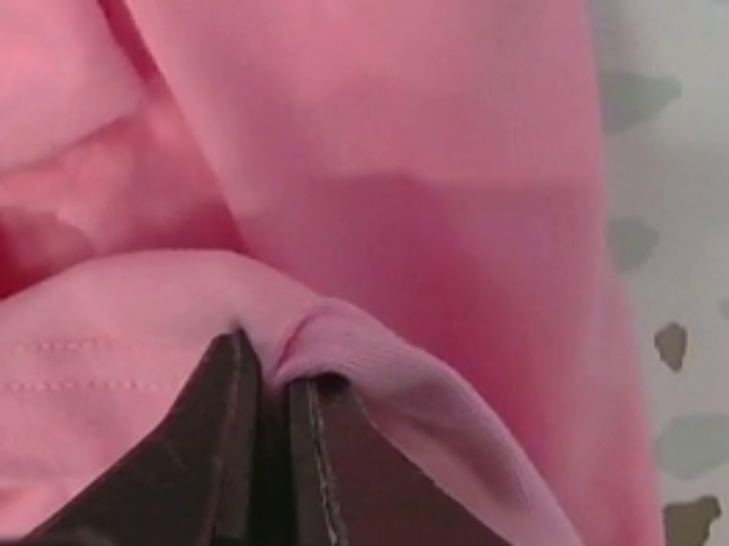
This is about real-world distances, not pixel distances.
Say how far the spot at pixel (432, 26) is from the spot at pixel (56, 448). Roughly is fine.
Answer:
Just about 9 centimetres.
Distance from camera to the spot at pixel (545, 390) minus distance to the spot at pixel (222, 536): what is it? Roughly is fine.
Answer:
The spot at pixel (545, 390) sits 9 centimetres further back.
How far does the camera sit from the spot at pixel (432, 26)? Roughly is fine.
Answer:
Its depth is about 16 centimetres.
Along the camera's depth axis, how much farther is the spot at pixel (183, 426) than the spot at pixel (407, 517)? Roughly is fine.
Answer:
Close to 2 centimetres.
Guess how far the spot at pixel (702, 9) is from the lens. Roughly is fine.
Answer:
Depth: 16 centimetres.
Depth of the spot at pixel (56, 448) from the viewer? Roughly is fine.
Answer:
It's about 17 centimetres away.
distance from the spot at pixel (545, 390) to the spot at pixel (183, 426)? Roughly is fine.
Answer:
They're about 8 centimetres apart.
